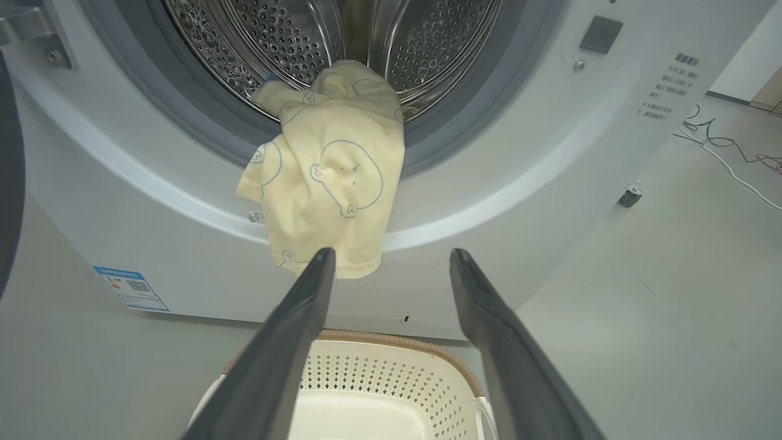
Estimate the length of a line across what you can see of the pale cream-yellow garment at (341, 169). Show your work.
Actual size ~ 13.5 cm
Opposite edges: (254, 154), (397, 180)
Apparent size = sqrt((397 - 254)**2 + (180 - 154)**2) = 145 px
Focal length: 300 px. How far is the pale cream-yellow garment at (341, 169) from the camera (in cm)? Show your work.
Distance from the camera = focal length * actual size / apparent size = 300 * 13.5 / 145 = 27.9 cm
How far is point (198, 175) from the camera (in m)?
0.29
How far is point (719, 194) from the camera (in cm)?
109.5
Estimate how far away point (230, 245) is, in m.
0.34
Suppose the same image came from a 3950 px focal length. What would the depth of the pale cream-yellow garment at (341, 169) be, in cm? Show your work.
Distance from the camera = focal length * actual size / apparent size = 3950 * 13.5 / 145 = 367.8 cm
